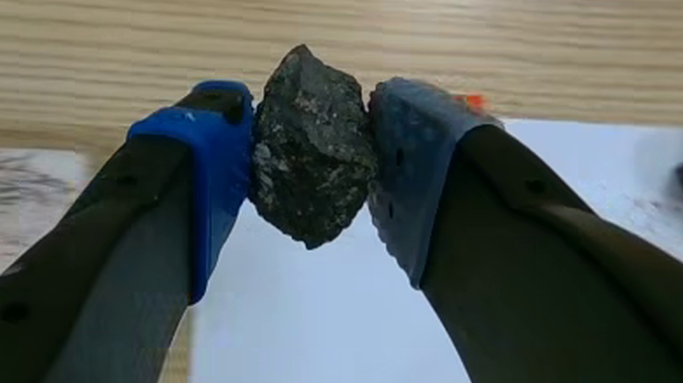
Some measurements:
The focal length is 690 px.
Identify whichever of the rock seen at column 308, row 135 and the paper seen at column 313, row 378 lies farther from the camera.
That would be the paper.
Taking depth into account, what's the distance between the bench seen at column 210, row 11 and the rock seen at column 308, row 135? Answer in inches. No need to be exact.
I'd say 4 in.
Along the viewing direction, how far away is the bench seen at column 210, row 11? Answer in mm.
Depth: 210 mm.
